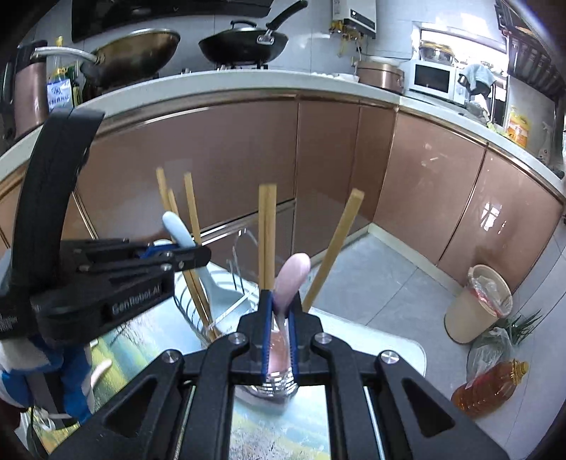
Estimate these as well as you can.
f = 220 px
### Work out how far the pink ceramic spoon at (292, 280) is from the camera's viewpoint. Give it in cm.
10.6 centimetres or so.

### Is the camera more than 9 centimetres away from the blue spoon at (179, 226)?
yes

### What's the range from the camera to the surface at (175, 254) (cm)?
Close to 14.5 centimetres.

